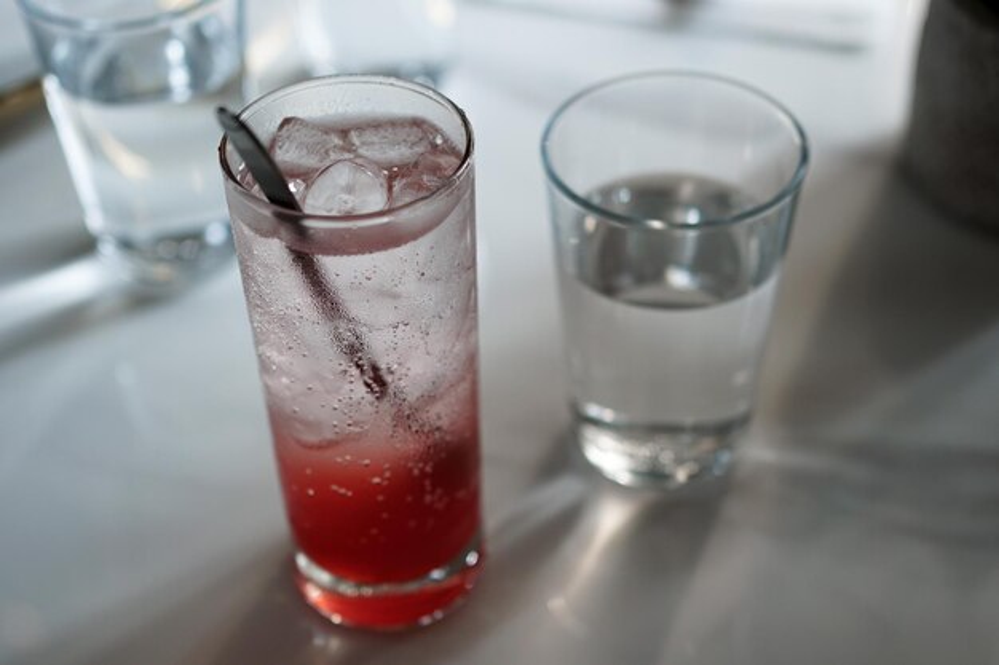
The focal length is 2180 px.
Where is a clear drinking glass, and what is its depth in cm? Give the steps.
Location: (369, 364)
Edge pixels: (340, 77), (393, 622)
Apparent size = √((393 - 340)² + (622 - 77)²) = 548 px
Real size ≈ 15.9 cm
Distance from the camera = focal length · real size / apparent size = 2180 · 15.9 / 548 = 63.3 cm
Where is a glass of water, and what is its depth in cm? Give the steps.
Location: (669, 263)
Edge pixels: (653, 483), (679, 72)
Apparent size = √((679 - 653)² + (483 - 72)²) = 412 px
Real size ≈ 13.5 cm
Distance from the camera = focal length · real size / apparent size = 2180 · 13.5 / 412 = 71.4 cm
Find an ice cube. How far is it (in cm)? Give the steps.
Location: (347, 188)
Edge pixels: (305, 196), (386, 182)
Apparent size = √((386 - 305)² + (196 - 182)²) = 82 px
Real size ≈ 2.3 cm
Distance from the camera = focal length · real size / apparent size = 2180 · 2.3 / 82 = 61.1 cm
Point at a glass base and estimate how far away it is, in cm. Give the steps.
Location: (391, 594)
Edge pixels: (305, 600), (473, 586)
Apparent size = √((473 - 305)² + (600 - 586)²) = 169 px
Real size ≈ 5.2 cm
Distance from the camera = focal length · real size / apparent size = 2180 · 5.2 / 169 = 67.1 cm
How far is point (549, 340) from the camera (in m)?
0.776
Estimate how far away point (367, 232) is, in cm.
59.0
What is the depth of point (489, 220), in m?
0.828
